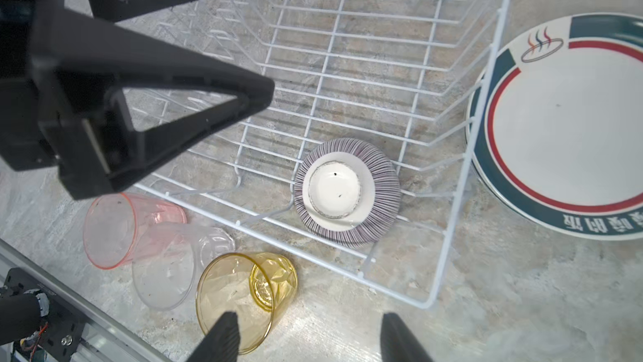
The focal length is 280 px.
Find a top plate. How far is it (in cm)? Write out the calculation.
Position in the image: (602, 146)
Edge pixels: (601, 13), (601, 239)
Span in pixels = 239 − 13 = 226 px
Real span ≈ 17.9 cm
Depth = focal length × real span / span in pixels = 280 × 17.9 / 226 = 22.2 cm
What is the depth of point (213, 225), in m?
0.381
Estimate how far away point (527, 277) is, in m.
0.264
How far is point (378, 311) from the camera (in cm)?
30.1
